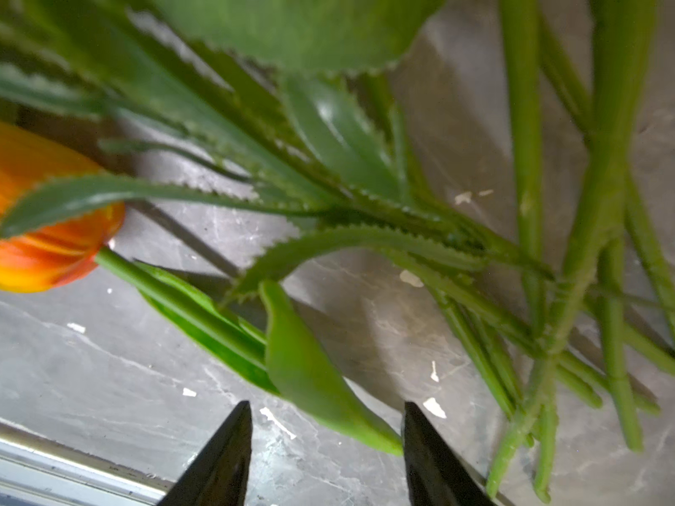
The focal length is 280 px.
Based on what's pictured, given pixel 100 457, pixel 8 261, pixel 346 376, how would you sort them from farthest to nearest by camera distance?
pixel 100 457
pixel 346 376
pixel 8 261

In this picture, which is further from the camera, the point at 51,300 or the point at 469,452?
the point at 469,452

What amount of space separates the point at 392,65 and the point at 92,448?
20.9cm

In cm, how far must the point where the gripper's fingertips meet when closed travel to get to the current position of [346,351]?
2.6

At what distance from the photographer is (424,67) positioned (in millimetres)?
71

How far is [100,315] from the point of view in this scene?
3.96 inches

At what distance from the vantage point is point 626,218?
90 millimetres

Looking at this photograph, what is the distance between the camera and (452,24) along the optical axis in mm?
67

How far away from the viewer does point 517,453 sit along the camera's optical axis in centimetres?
15.1

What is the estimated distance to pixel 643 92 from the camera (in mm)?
76

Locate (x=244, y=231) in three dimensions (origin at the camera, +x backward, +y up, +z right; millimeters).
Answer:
(-88, 6, -29)

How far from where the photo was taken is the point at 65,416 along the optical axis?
12.7cm

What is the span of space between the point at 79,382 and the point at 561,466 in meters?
0.243

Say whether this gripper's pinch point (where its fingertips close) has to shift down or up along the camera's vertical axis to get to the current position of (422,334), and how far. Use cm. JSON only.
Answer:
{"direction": "up", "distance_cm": 2.2}

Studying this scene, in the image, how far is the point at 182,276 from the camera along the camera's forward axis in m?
0.094

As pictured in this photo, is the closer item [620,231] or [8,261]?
[8,261]

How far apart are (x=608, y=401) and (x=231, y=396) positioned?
6.64 inches

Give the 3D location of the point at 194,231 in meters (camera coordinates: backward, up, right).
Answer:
(-0.087, 0.006, -0.045)

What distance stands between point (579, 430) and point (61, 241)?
21.4 cm

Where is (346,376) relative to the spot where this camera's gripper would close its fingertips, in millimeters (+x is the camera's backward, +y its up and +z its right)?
(-27, 2, 8)

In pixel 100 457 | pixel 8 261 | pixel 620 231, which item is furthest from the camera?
pixel 100 457

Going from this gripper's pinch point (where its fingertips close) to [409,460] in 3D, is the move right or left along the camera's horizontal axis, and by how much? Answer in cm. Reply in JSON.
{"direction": "right", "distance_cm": 2.6}

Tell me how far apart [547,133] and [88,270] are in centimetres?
13.0

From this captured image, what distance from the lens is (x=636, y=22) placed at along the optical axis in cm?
6.7

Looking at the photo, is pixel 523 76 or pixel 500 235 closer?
pixel 523 76

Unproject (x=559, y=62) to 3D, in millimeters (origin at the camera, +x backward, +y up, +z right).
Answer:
(-72, 43, 53)

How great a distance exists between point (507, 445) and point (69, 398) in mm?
203
